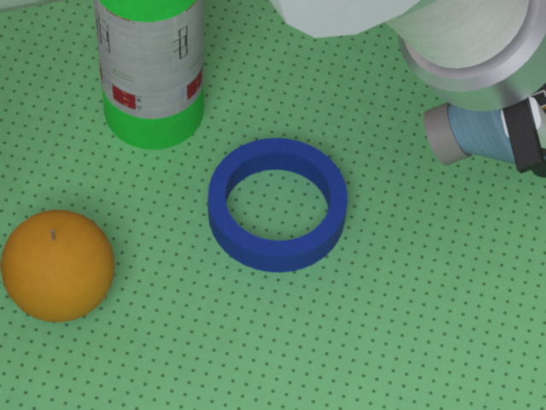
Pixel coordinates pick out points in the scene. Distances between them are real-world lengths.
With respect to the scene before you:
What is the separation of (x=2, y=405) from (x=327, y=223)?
25.8cm

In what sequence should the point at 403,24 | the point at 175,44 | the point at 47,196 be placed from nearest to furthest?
the point at 403,24 < the point at 175,44 < the point at 47,196

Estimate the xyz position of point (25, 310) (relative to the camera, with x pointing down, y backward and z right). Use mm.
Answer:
(71, -1061, -168)

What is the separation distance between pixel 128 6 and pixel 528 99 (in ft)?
1.32

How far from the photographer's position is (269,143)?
3.777ft

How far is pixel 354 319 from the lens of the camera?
1.10 m

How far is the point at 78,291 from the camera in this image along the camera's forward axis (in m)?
1.05

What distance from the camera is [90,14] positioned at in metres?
1.24

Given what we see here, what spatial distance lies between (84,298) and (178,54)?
181 mm

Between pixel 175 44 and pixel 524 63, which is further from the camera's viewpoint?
pixel 175 44

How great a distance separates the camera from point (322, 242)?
1107 millimetres

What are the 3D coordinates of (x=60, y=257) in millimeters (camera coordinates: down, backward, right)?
(35, -1041, -140)

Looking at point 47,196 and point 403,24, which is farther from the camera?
point 47,196

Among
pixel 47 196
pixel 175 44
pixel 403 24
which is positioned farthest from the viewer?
pixel 47 196

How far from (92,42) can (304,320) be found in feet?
0.96

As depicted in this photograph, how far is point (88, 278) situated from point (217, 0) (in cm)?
30.6

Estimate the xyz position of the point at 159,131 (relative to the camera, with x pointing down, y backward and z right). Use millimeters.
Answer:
(-54, -1155, -83)

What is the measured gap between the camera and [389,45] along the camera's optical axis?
1.24 metres

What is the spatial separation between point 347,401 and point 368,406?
0.01 m

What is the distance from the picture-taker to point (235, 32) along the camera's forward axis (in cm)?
123.7

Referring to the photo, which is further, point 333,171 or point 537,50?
point 333,171

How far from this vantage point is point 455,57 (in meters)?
0.67

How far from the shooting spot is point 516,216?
1.15 meters
